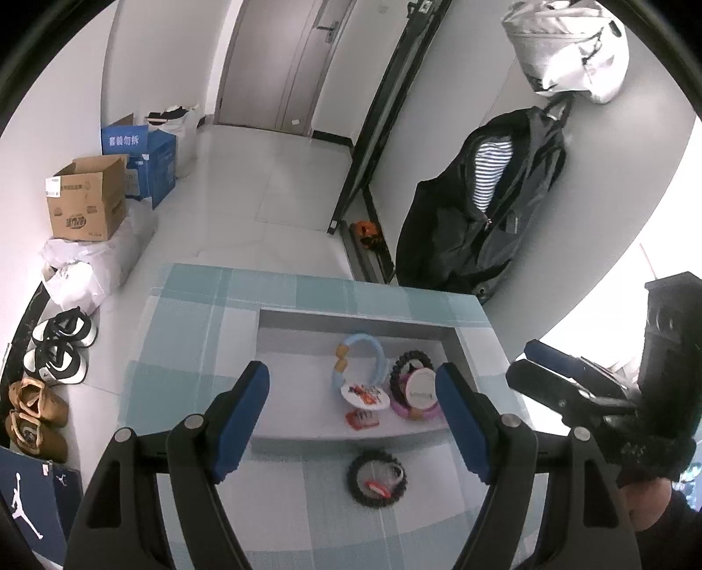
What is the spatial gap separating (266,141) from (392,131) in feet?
3.36

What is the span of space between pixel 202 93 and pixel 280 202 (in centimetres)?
141.2

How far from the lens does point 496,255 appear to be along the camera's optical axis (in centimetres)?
42.2

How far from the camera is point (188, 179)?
108.1cm

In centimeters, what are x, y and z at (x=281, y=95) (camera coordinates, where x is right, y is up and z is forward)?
(-56.4, 164.3, 166.7)

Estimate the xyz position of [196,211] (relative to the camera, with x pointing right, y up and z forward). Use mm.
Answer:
(-642, 367, 951)

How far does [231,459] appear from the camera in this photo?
0.07m

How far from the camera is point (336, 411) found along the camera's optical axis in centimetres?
21.7

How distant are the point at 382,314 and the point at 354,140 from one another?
2204mm

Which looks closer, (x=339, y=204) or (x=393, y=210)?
(x=339, y=204)

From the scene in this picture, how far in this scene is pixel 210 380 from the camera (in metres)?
0.20

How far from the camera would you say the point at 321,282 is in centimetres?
31.7

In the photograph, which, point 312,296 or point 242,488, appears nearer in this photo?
point 242,488

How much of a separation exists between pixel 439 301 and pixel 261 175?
4.298 feet

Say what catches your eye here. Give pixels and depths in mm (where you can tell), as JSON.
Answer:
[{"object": "grey tray", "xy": [307, 432]}, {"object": "dark backpack", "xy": [483, 210], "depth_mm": 392}, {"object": "black toothed ring", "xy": [404, 360]}, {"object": "pink ring", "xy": [417, 412]}, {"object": "round white badge", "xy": [367, 390], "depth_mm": 216}, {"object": "light blue beaded bracelet", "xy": [376, 345]}]

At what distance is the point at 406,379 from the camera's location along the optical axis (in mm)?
240

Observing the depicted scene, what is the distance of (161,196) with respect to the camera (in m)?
0.91

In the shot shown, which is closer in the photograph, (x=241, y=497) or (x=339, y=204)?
(x=241, y=497)
